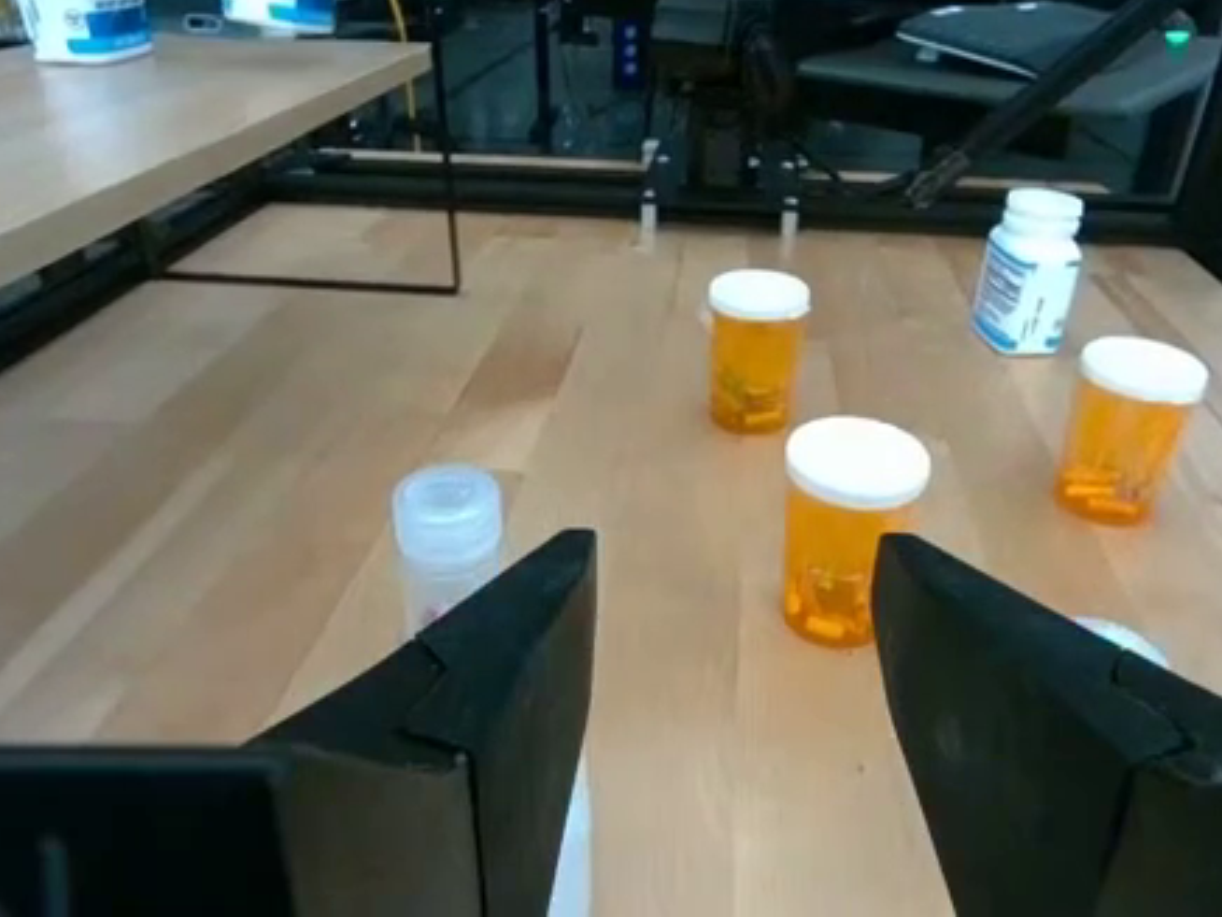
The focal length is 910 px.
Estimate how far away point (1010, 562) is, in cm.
35.2
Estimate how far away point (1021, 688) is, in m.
0.070
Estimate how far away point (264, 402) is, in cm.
44.6
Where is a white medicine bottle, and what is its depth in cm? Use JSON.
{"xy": [447, 497], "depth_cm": 27.2}
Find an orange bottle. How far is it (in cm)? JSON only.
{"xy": [1144, 379], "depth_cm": 34.4}
